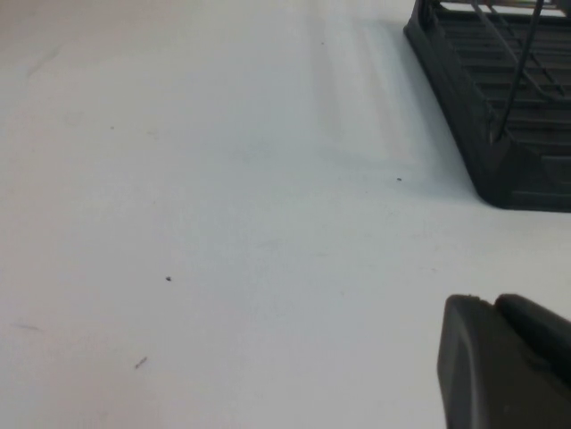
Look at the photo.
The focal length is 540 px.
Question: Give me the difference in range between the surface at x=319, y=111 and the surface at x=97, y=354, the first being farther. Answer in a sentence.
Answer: Subtracting the depth of the surface at x=97, y=354 from that of the surface at x=319, y=111 gives 18.2 centimetres.

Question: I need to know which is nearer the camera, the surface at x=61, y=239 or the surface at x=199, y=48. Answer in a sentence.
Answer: In the comparison between the surface at x=61, y=239 and the surface at x=199, y=48, the closer to the camera is the surface at x=61, y=239.

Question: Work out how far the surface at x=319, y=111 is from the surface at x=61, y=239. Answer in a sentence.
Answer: The Euclidean distance from the surface at x=319, y=111 to the surface at x=61, y=239 measures 22.9 centimetres.

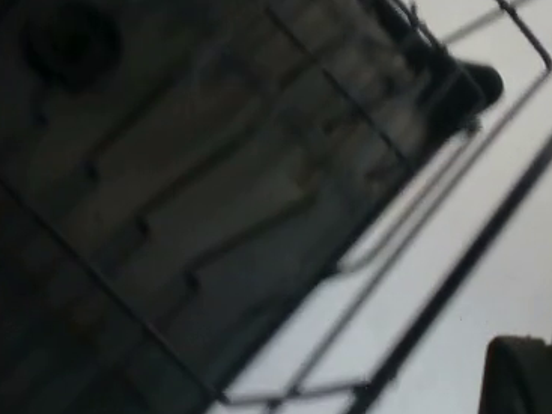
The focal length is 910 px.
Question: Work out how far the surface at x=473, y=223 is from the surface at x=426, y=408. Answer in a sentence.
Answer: The Euclidean distance from the surface at x=473, y=223 to the surface at x=426, y=408 measures 9.5 centimetres.

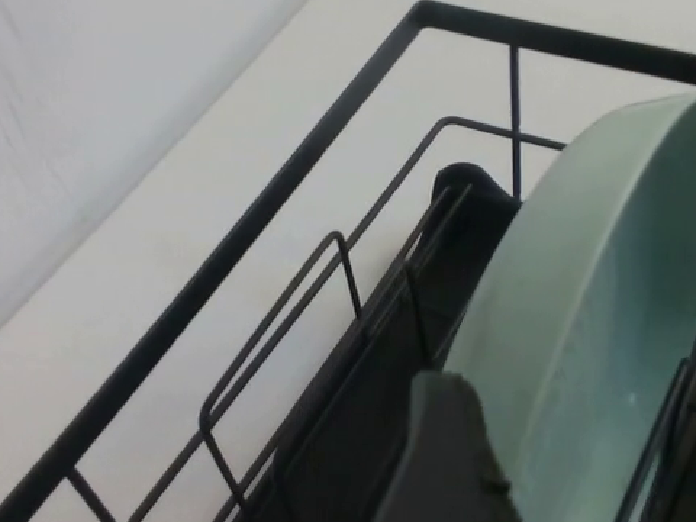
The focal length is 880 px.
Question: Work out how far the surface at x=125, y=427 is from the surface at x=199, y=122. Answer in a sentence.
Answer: The Euclidean distance from the surface at x=125, y=427 to the surface at x=199, y=122 measures 21.4 centimetres.

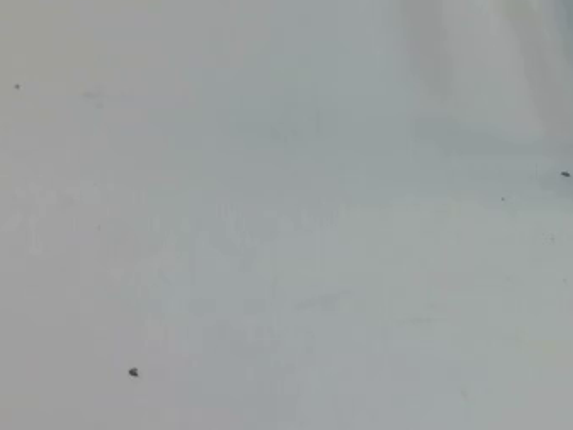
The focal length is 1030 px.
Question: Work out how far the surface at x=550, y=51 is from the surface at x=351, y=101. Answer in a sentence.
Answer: The Euclidean distance from the surface at x=550, y=51 to the surface at x=351, y=101 measures 9.3 centimetres.

